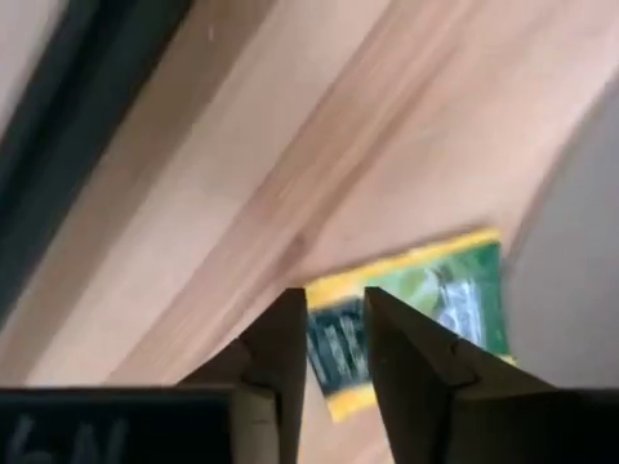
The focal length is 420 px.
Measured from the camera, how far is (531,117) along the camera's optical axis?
12.4 cm

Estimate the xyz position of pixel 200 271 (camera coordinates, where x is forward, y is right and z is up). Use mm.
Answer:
(134, -35, -13)

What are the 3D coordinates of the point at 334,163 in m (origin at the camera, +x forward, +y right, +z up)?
(0.123, 0.007, 0.020)

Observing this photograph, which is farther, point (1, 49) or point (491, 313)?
point (491, 313)

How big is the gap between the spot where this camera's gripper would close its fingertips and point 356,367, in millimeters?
60

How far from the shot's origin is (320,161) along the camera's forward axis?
0.402 ft

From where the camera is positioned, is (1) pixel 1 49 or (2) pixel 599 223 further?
(2) pixel 599 223

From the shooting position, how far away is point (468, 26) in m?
0.111

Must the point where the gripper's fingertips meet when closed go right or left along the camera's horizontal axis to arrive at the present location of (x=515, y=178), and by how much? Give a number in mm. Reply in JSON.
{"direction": "right", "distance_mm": 57}

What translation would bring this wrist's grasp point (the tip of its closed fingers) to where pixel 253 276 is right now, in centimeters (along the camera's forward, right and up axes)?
(2.8, -2.6, 0.5)

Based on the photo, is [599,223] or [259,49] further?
[599,223]

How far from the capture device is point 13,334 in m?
0.136

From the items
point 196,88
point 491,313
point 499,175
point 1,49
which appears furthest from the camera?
point 491,313

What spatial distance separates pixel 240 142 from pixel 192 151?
14 millimetres

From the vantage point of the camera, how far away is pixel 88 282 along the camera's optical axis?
131 millimetres

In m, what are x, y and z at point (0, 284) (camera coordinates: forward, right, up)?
(0.117, -0.089, -0.015)

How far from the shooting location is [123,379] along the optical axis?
0.491 feet

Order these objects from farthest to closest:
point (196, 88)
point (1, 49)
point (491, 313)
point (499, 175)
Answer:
point (491, 313), point (499, 175), point (196, 88), point (1, 49)

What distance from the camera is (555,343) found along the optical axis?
166mm

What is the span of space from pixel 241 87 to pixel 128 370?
10.7 centimetres

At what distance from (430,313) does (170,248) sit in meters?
0.093

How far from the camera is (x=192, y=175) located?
0.120 metres

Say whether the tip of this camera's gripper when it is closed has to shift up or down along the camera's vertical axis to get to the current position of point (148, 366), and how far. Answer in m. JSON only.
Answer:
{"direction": "down", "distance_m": 0.029}

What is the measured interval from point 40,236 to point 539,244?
15.8cm

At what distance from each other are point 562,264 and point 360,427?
0.334 ft

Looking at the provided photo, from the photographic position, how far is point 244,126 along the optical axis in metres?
0.116

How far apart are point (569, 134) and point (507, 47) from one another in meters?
0.035
